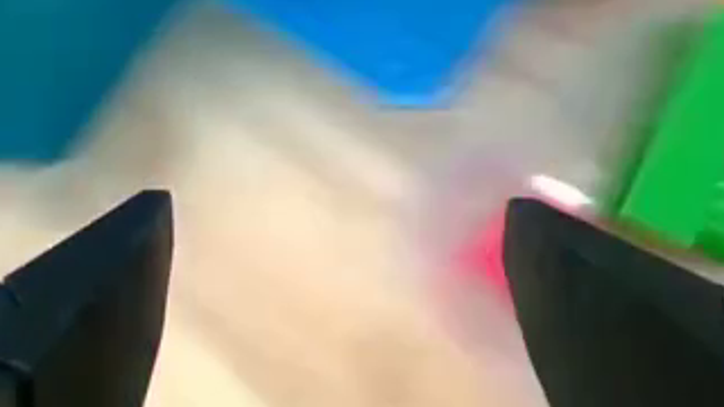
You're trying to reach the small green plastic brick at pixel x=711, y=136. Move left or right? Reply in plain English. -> Easy: right.
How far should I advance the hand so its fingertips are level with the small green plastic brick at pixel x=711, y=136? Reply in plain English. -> It's 7.6 cm.
